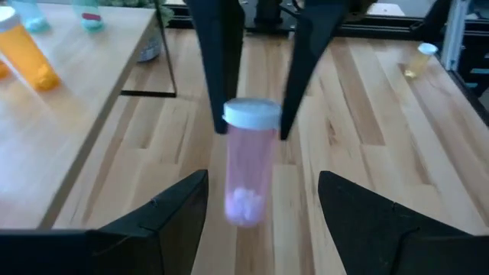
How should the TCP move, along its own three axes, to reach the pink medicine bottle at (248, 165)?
Left by 0.4 in, up by 0.1 in and forward by 0.4 in.
